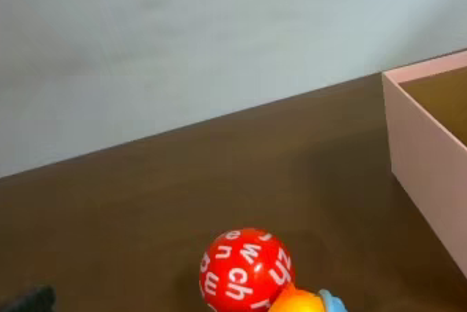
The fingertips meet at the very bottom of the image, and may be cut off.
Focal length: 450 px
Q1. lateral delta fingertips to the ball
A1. left 0.8 inches

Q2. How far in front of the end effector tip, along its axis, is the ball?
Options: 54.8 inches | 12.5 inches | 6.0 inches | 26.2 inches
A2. 6.0 inches

